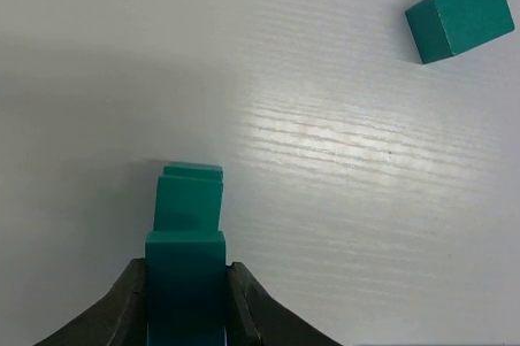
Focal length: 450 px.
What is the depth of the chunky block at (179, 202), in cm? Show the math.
True size ≈ 2.4 cm
Edge pixels: (156, 202), (219, 204)
Size in the image = √((219 − 156)² + (204 − 202)²) = 63 px
Depth = focal length × true size ÷ size in the image = 450 × 2.4 ÷ 63 = 17.1 cm
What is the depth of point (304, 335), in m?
0.086
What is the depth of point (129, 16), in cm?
19.9
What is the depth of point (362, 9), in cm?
19.4
